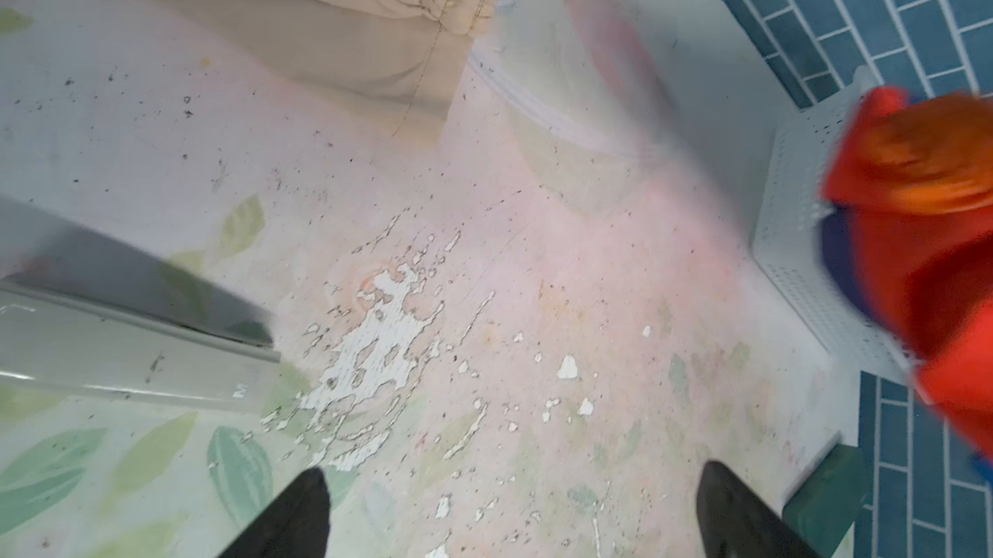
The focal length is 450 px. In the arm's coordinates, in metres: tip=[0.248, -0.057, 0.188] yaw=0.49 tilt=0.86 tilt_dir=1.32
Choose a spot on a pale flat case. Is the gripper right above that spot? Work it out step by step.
Pale flat case: pixel (106, 348)
Spot straight below the gripper: (290, 361)
Offset right in the image ~ -0.072 m
Offset up in the image ~ 0.017 m
Image right, in the arm's axes = (cos(yaw), sin(yaw)) = (cos(0.49), sin(0.49)) = (0.882, 0.471)
Image up, in the arm's axes = (-sin(yaw), cos(yaw)) = (-0.471, 0.882)
Move = offset right * image right + offset up * image up = -0.072 * (0.882, 0.471) + 0.017 * (-0.471, 0.882) = (-0.072, -0.019) m
Target = tip + move = (0.248, -0.057) + (-0.072, -0.019) = (0.176, -0.076) m
Length of the move = sqrt((-0.072)**2 + (-0.019)**2) = 0.074 m
Lined up (within 0.02 m)? 0.074 >= 0.02, so no
